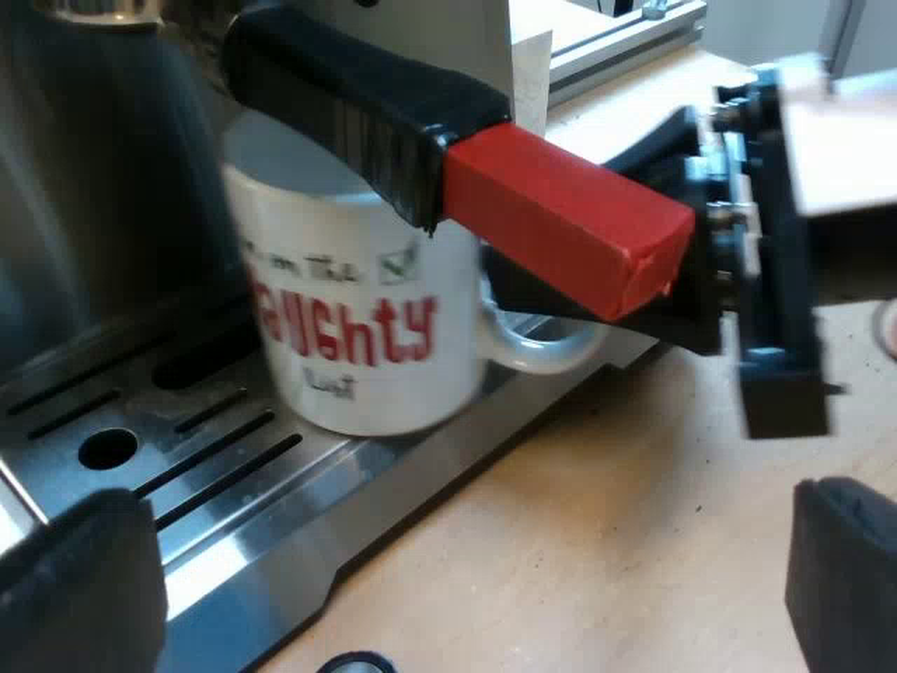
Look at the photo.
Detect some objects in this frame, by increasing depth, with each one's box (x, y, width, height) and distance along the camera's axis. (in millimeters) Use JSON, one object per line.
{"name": "white mug", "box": [223, 112, 385, 324], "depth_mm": 259}
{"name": "silver espresso machine", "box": [0, 0, 655, 672], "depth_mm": 325}

